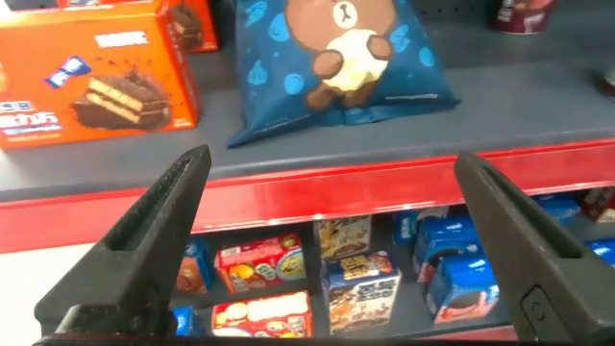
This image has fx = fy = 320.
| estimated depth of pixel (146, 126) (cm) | 28.4 |
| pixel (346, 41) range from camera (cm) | 22.8 |
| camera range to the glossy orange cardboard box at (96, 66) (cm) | 23.9 |
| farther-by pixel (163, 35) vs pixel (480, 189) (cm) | 12.5 |
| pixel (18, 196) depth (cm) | 24.8 |
